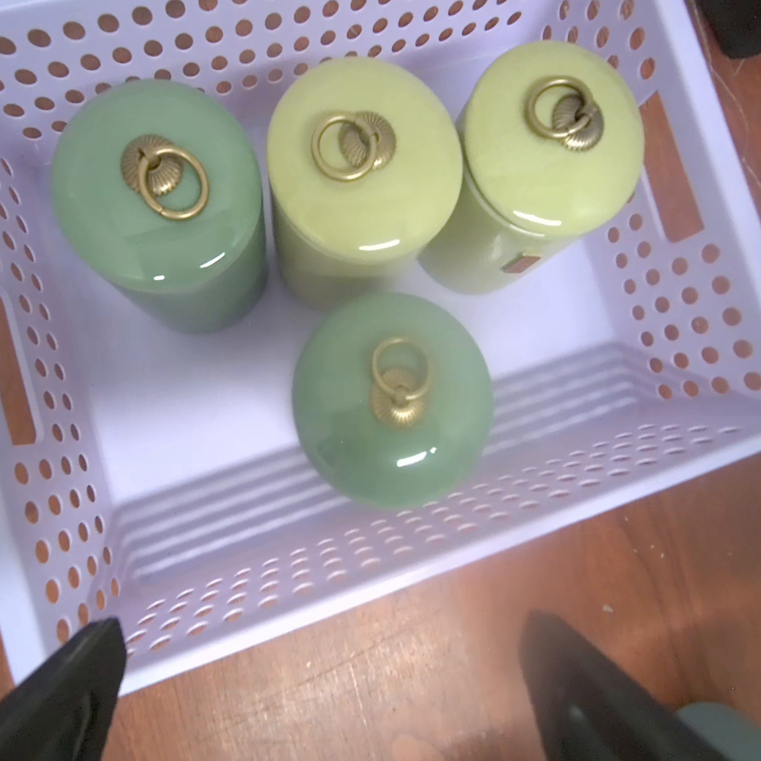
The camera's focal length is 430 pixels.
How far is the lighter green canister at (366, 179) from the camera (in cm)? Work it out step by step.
Real span ≈ 7.7 cm
Edges: (272, 190), (459, 170)
Span in the image = √((459 − 272)² + (190 − 170)²) = 188 px
Distance = focal length × real span / span in the image = 430 × 7.7 / 188 = 17.6 cm
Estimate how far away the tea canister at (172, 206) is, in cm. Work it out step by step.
Real span ≈ 7.7 cm
Edges: (56, 214), (261, 200)
Span in the image = √((261 − 56)² + (214 − 200)²) = 205 px
Distance = focal length × real span / span in the image = 430 × 7.7 / 205 = 16.2 cm
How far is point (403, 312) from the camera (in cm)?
16.9
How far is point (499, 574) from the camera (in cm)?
25.2
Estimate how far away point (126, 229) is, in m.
0.16
